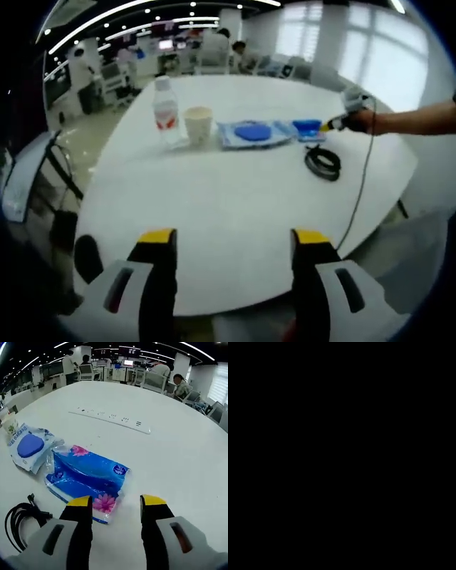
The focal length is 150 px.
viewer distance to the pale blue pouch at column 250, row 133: 0.403 metres
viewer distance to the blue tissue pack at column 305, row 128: 0.445 metres
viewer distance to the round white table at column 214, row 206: 0.259 metres
